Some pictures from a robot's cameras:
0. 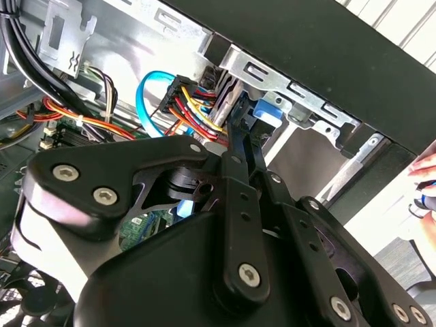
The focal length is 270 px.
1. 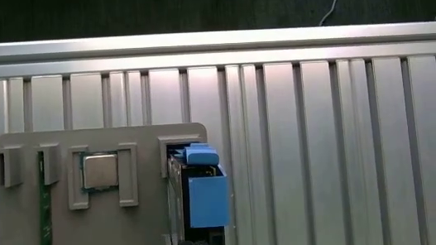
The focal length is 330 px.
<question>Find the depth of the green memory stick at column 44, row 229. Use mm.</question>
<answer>289 millimeters</answer>
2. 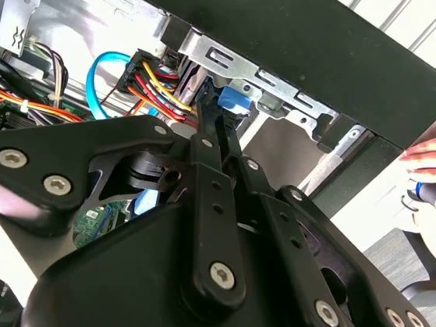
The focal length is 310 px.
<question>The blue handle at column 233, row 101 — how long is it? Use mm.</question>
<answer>17 millimeters</answer>
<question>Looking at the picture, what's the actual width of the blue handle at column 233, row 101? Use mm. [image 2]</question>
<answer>10 millimeters</answer>
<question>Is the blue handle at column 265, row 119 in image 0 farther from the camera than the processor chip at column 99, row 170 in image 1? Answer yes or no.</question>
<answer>No</answer>
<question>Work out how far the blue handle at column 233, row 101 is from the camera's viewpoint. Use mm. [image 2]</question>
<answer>152 millimeters</answer>
